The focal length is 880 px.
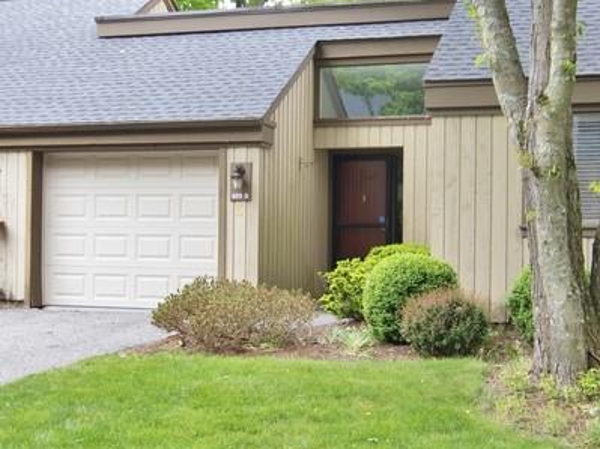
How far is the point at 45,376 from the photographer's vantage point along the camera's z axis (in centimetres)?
700

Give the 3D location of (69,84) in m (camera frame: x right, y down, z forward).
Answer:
(-3.31, -2.02, 12.88)

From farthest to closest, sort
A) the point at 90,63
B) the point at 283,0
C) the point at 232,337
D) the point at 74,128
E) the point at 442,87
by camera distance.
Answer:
the point at 283,0, the point at 90,63, the point at 74,128, the point at 442,87, the point at 232,337

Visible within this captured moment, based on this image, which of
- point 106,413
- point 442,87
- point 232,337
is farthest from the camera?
point 442,87

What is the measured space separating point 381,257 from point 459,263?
1.09 metres

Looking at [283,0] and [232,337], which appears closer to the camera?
[232,337]

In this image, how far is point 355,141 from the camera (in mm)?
12415

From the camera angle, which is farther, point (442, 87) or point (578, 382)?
point (442, 87)

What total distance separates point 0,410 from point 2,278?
6.32 meters

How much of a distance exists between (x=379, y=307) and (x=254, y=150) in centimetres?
325

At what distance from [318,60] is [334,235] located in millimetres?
2547

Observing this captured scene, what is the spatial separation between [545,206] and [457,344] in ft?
6.77

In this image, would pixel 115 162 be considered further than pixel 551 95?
Yes

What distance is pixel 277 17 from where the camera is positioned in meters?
13.6

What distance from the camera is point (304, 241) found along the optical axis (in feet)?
39.9

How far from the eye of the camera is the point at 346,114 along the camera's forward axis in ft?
41.7

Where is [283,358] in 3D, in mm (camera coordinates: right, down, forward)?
(-136, 1154, 7614)

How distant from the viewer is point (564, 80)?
238 inches

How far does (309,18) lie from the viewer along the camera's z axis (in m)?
13.3

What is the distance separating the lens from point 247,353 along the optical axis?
25.8 ft

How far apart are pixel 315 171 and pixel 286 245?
4.77 feet

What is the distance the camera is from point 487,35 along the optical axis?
6535 millimetres

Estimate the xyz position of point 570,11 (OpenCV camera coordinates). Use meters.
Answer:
(1.89, -1.49, 6.06)
